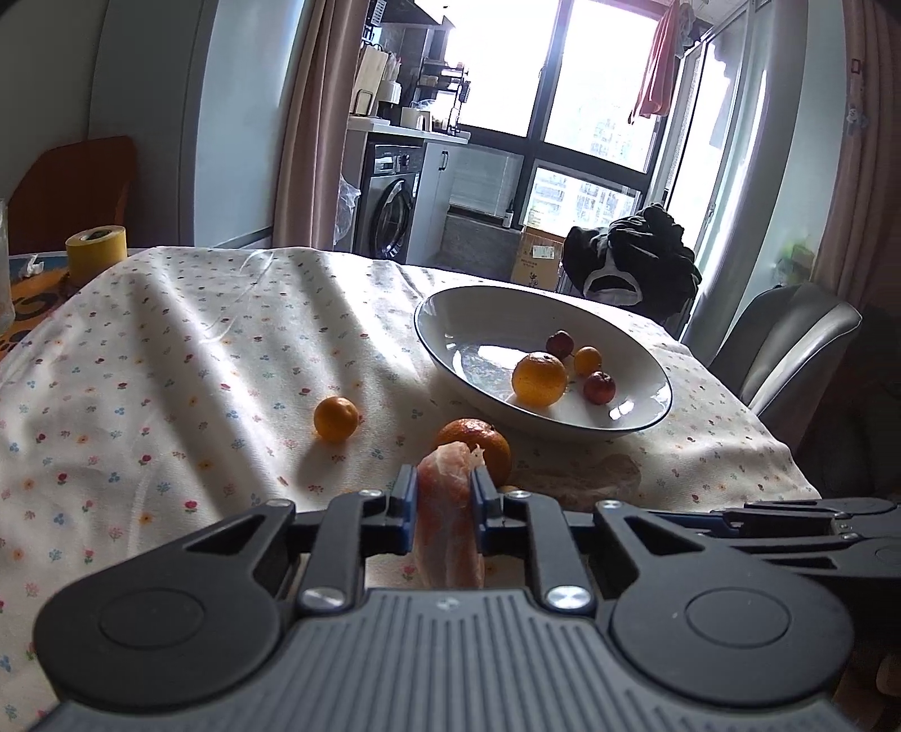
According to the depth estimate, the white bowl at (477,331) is 13.9 inches from the camera.
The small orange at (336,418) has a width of 1.0 inches.
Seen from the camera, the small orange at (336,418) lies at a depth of 8.8 inches.
